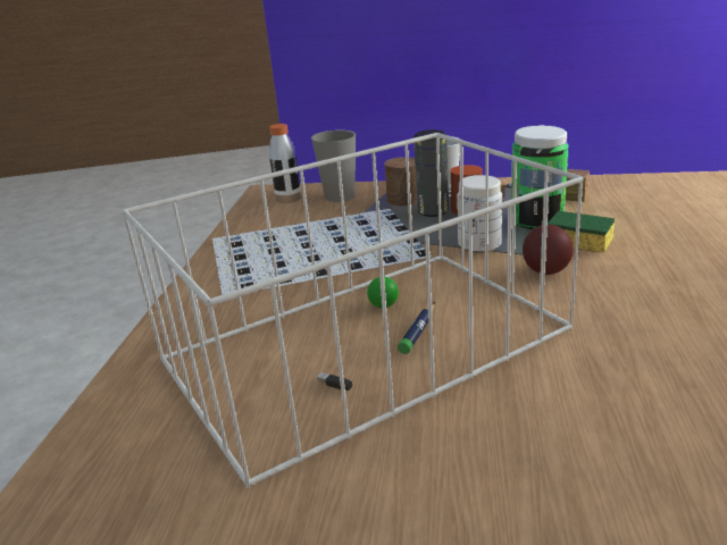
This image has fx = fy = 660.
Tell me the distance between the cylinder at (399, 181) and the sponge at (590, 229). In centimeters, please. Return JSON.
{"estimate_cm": 34.4}
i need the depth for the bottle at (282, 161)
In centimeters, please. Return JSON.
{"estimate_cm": 116.4}
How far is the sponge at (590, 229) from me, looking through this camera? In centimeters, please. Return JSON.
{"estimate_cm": 91.3}
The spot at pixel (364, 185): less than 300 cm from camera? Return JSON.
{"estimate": true}
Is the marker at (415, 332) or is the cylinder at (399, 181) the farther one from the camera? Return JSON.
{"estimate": "cylinder"}
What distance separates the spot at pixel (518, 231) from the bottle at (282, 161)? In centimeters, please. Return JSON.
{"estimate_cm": 43.2}
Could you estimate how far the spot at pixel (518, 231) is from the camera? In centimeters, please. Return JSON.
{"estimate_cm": 100.6}
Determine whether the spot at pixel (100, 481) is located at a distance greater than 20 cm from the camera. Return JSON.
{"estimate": true}
